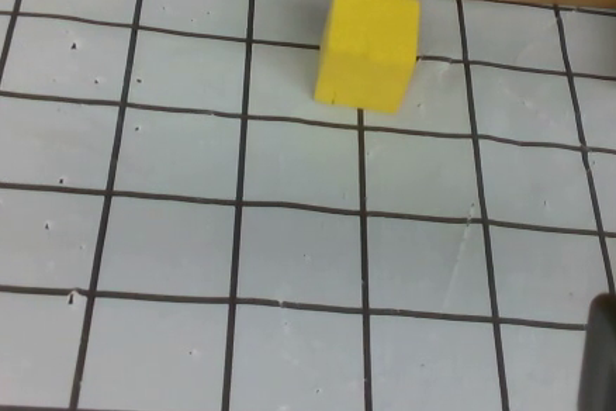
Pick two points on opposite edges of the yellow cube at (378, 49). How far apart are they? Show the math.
Real size ≈ 3.7 cm
Edges: (323, 42), (415, 55)
Size in pixels = √((415 - 323)² + (55 - 42)²) = 93 px
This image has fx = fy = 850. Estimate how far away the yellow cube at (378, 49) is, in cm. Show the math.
Depth = focal length × real size / size in pixels = 850 × 3.7 / 93 = 33.8 cm
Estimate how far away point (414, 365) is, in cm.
30.2
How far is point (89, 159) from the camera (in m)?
0.329
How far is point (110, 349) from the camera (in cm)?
29.0
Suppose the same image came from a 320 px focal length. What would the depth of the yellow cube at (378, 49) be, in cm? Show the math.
Depth = focal length × real size / size in pixels = 320 × 3.7 / 93 = 12.7 cm
